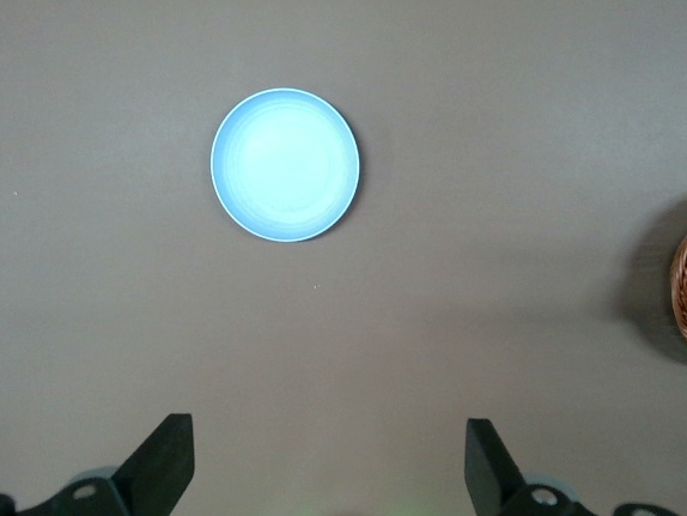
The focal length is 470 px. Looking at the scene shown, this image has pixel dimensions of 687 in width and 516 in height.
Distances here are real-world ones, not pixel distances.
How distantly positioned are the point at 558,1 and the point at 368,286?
17.45 inches

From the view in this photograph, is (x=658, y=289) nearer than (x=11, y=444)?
Yes

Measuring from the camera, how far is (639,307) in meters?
0.630

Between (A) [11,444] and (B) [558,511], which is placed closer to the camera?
(B) [558,511]

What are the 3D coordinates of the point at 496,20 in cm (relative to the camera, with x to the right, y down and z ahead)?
(19.6, -30.4, 59.3)

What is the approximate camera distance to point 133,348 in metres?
0.703

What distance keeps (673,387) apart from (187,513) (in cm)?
76.6

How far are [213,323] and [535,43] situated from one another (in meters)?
0.583

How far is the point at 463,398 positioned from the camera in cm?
67.1

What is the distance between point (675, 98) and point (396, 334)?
18.96 inches

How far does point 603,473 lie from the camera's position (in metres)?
0.669

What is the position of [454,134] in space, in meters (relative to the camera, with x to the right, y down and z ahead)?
(0.148, -0.164, 0.618)

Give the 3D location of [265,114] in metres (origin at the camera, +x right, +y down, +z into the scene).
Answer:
(-0.105, -0.192, 0.629)

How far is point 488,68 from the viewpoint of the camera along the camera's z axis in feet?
1.975

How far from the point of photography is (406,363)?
0.670 metres

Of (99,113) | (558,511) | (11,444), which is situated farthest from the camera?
(11,444)

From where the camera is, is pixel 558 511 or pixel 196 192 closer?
pixel 558 511

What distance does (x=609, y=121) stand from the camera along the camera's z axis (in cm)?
59.9

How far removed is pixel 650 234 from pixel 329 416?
1.712ft

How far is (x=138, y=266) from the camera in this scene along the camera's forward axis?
68.3 centimetres

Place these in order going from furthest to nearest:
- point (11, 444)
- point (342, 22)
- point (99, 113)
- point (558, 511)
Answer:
point (11, 444), point (99, 113), point (342, 22), point (558, 511)

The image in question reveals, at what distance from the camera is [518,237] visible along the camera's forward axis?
630mm

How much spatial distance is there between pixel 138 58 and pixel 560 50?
559 millimetres
